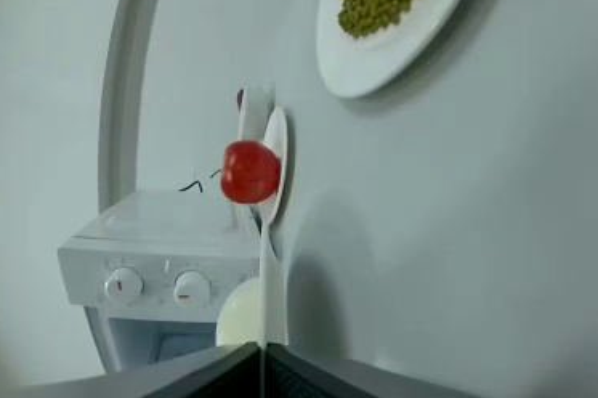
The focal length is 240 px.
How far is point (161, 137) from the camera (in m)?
1.215
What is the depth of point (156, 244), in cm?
26.2
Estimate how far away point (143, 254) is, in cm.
23.7
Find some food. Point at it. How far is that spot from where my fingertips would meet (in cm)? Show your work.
Where the fingertips would meet: at (260, 342), depth ≈ 10.7 cm
Food: at (249, 180), depth ≈ 27.8 cm
Ahead = object depth - fingertip depth = 27.8 - 10.7 = 17.1 cm
Right of the fingertips ≈ -2.4 cm
Down from the fingertips ≈ -10.9 cm
Total distance = √(ahead² + right² + down²) = √(17.1² + (-2.4)² + (-10.9)²) = 20.4 cm
